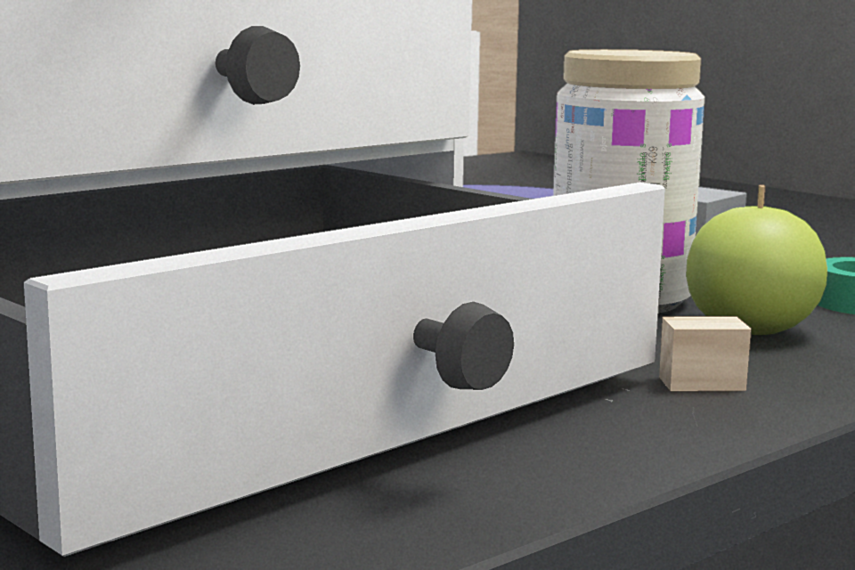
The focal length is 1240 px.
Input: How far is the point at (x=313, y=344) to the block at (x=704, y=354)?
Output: Approx. 185 mm
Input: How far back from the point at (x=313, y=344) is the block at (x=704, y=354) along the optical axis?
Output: Approx. 118 mm
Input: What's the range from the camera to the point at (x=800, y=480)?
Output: Approx. 435 mm
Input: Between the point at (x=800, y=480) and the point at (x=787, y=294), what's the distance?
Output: Approx. 128 mm
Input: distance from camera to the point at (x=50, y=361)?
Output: Approx. 308 mm
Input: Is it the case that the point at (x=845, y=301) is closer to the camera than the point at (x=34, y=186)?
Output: No
